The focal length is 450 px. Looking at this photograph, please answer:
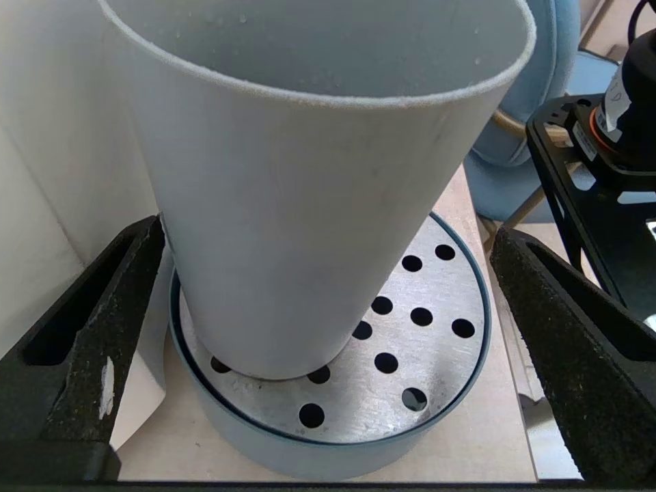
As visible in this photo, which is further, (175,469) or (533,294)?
(175,469)

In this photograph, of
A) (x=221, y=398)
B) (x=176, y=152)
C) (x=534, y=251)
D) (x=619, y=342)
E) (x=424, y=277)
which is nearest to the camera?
(x=176, y=152)

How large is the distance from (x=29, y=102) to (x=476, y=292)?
0.513ft

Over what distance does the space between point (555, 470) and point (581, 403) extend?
72.7 centimetres

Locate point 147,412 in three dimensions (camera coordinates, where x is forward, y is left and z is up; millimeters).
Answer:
(157, 67, -61)

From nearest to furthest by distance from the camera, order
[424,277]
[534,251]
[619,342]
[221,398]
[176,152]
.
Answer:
[176,152]
[619,342]
[534,251]
[221,398]
[424,277]

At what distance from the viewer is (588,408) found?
8.4 cm

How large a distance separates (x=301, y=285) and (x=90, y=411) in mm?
46

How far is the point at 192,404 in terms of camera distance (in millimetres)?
185

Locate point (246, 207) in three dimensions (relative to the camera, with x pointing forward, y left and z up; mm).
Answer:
(74, 14, 7)

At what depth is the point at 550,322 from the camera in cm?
9.9

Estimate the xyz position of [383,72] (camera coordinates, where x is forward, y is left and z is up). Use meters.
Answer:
(0.118, -0.014, 0.045)

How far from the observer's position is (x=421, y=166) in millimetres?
71

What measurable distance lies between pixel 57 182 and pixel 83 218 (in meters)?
0.013

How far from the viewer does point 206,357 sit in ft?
0.487

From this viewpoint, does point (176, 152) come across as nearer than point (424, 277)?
Yes

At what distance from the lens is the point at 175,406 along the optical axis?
184mm

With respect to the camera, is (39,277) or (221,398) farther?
(221,398)

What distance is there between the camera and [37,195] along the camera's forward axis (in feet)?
0.259

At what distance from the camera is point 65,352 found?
0.271ft

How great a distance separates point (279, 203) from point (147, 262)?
0.177ft

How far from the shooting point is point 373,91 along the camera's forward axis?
122 mm
